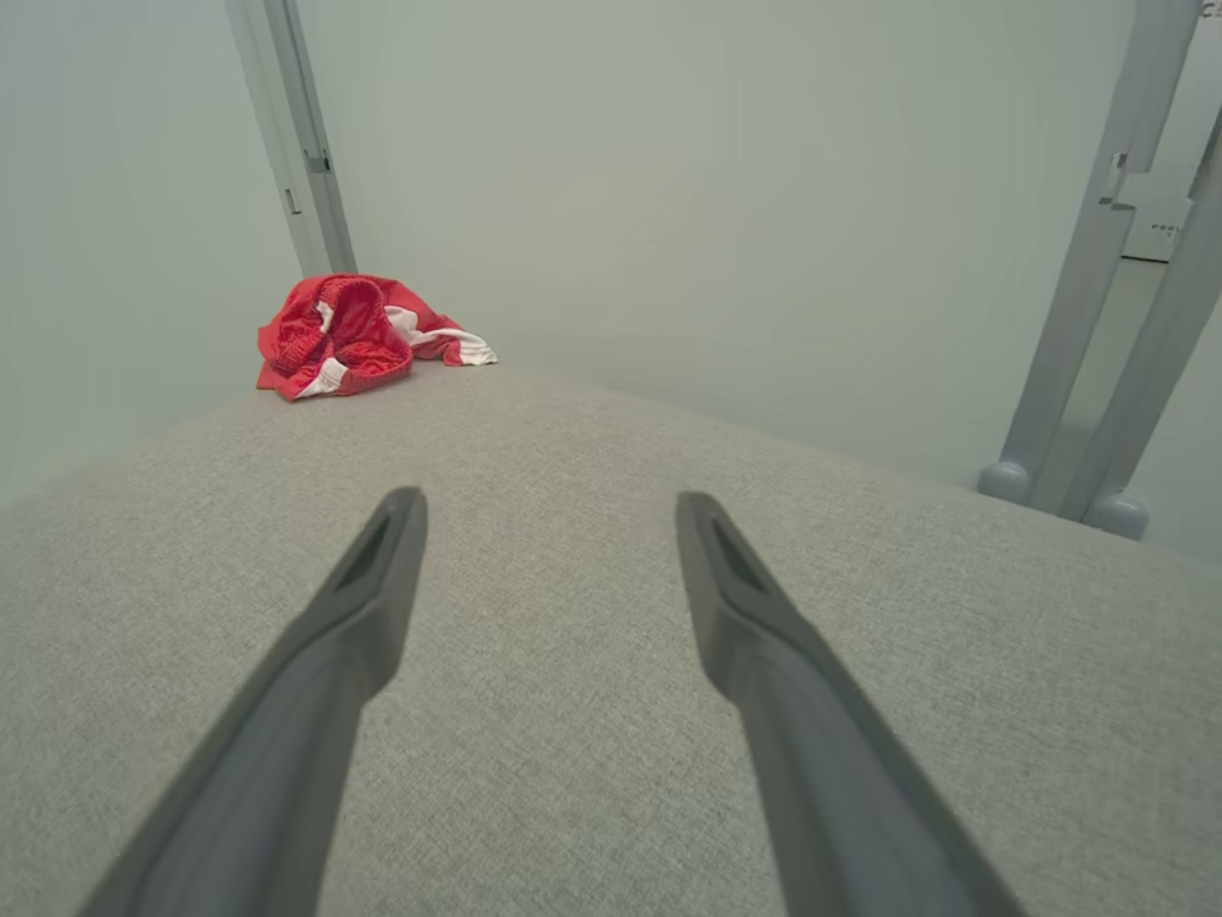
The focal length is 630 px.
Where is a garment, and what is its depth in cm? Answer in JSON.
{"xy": [354, 326], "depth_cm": 53.9}
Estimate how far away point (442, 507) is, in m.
0.352
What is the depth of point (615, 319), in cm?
77.9
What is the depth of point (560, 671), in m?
0.249
